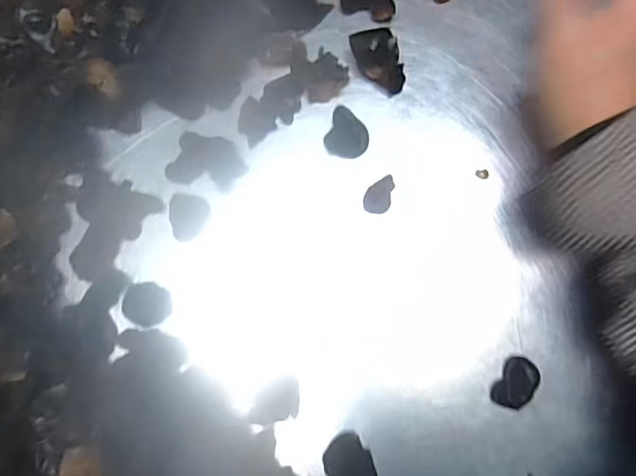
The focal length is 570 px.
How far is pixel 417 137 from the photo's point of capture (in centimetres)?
42.5

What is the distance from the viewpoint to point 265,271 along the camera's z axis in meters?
0.425

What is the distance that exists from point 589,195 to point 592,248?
36 mm

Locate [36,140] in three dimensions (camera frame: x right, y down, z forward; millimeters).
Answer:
(-197, -69, 398)

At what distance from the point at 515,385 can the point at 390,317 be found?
3.74 inches

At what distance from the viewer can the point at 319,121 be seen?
16.82 inches

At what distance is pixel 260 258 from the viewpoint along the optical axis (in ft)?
1.400

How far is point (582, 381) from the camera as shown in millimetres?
399

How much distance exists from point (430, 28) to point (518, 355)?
0.815 feet

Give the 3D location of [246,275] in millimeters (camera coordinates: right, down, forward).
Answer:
(-52, 27, 425)

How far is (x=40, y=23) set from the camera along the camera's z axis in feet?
1.220

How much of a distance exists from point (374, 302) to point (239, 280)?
0.328ft

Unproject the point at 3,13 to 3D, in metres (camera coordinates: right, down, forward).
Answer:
(-0.220, -0.158, 0.389)

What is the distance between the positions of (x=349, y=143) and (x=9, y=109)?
0.239 m

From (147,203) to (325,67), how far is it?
167 millimetres

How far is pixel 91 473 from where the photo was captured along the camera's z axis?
13.53 inches

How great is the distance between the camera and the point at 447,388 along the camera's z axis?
1.338 feet

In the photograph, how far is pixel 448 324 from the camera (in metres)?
0.415
